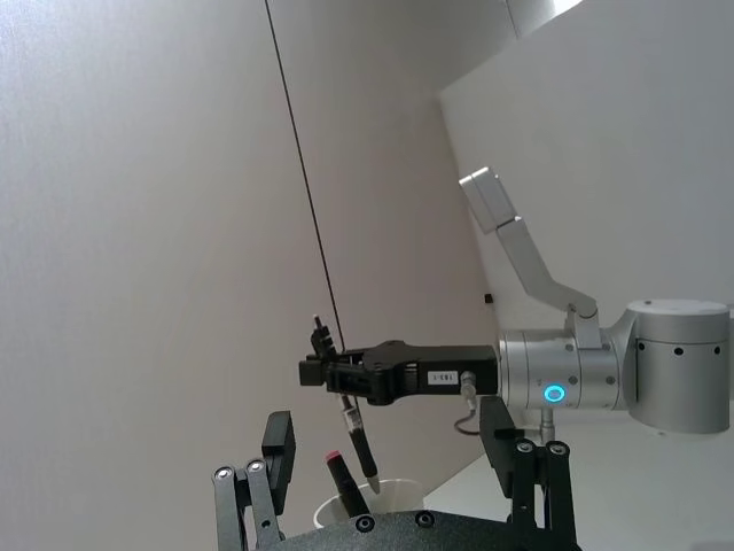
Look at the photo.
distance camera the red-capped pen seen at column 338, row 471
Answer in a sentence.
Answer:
It's about 38.5 cm away.
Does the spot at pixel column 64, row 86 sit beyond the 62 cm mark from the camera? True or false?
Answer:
False
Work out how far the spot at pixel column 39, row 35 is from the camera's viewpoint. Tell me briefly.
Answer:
About 42.5 cm.
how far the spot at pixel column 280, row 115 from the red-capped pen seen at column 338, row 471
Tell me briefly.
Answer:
Somewhere around 45.9 cm.
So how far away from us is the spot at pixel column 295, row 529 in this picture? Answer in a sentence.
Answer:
It's roughly 47.6 cm from the lens.
